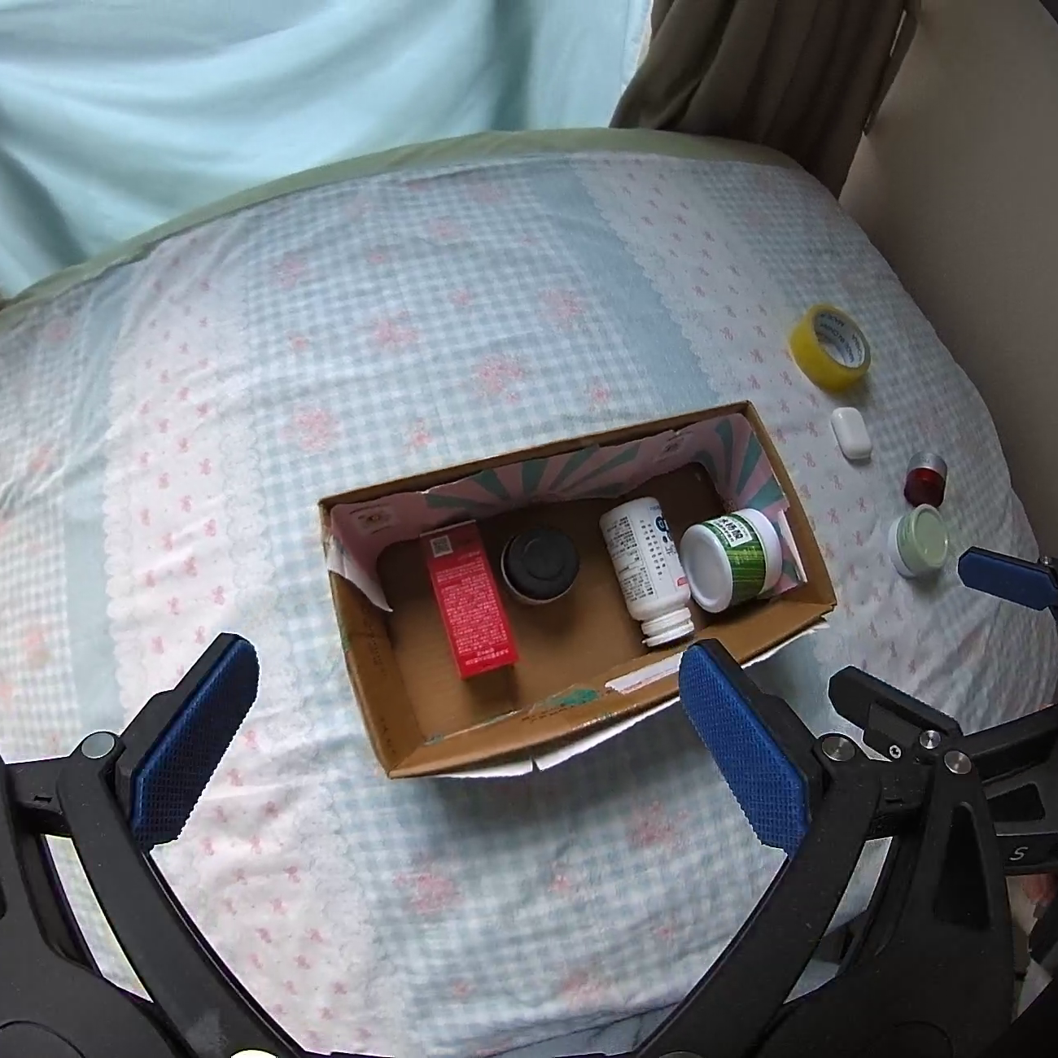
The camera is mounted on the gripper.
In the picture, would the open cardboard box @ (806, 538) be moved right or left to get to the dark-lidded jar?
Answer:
left
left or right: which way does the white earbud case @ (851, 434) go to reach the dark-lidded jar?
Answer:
left
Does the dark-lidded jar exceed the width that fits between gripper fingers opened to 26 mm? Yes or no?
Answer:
yes
